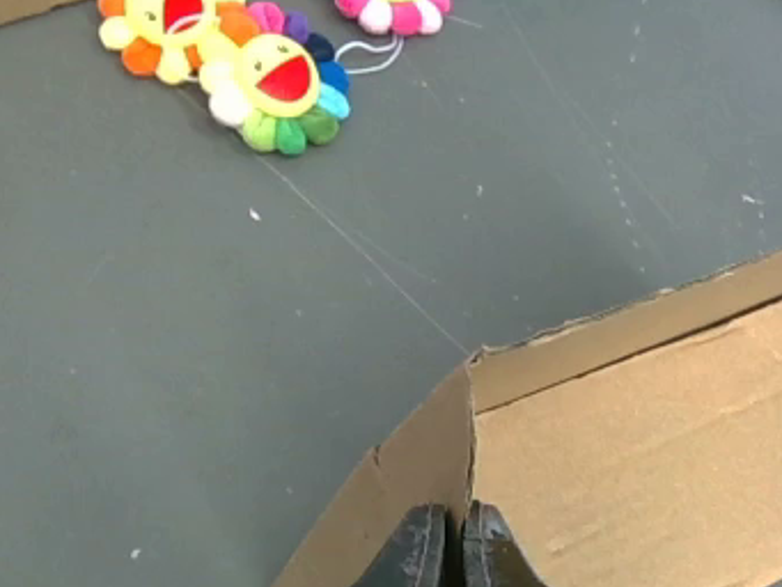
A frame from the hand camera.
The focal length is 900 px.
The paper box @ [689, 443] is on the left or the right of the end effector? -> Right
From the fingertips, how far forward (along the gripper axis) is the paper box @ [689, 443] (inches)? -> Around 1.8in
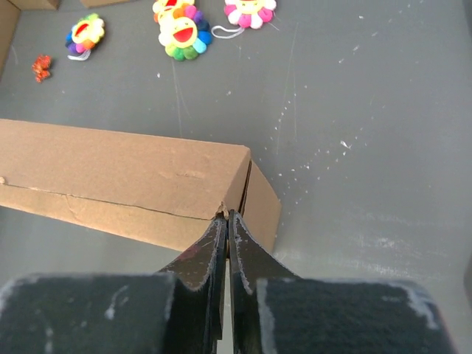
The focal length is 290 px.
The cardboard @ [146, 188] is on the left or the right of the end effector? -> Left
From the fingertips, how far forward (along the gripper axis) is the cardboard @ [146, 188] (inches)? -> Around 1.1in
